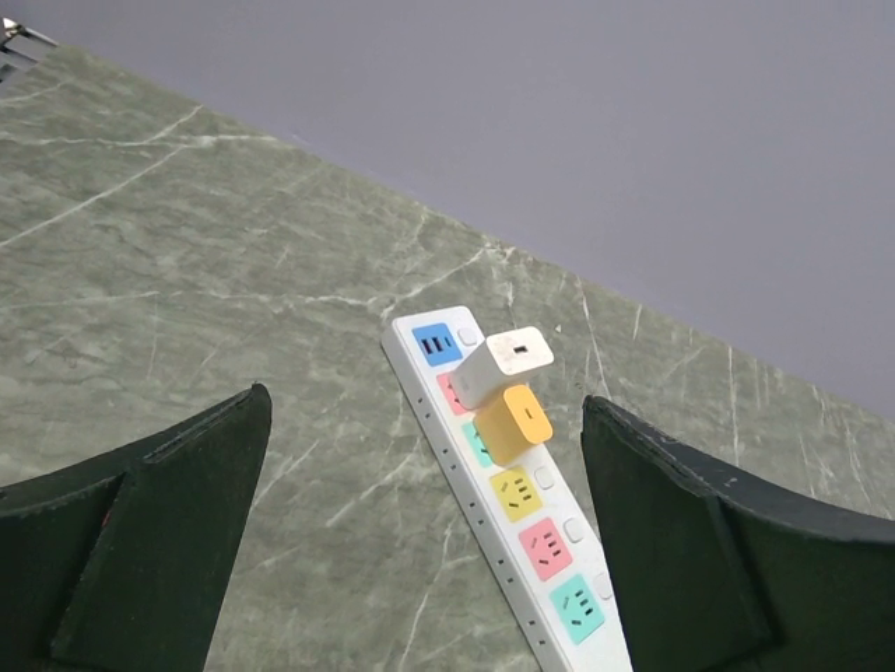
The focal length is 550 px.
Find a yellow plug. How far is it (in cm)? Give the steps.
Position in the image: (511, 423)
Endpoints: (482, 441), (540, 406)
Span in pixels = √((540 - 482)² + (441 - 406)²) = 68 px
Real span ≈ 4.9 cm
Distance = focal length × real span / span in pixels = 550 × 4.9 / 68 = 39.6 cm
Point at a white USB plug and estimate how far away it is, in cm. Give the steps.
Position in the image: (508, 357)
Endpoints: (453, 388), (543, 339)
Span in pixels = √((543 - 453)² + (388 - 339)²) = 102 px
Real span ≈ 7.5 cm
Distance = focal length × real span / span in pixels = 550 × 7.5 / 102 = 40.4 cm
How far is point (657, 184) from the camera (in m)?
0.526
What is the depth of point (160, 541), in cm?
9.4
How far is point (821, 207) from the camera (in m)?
0.532
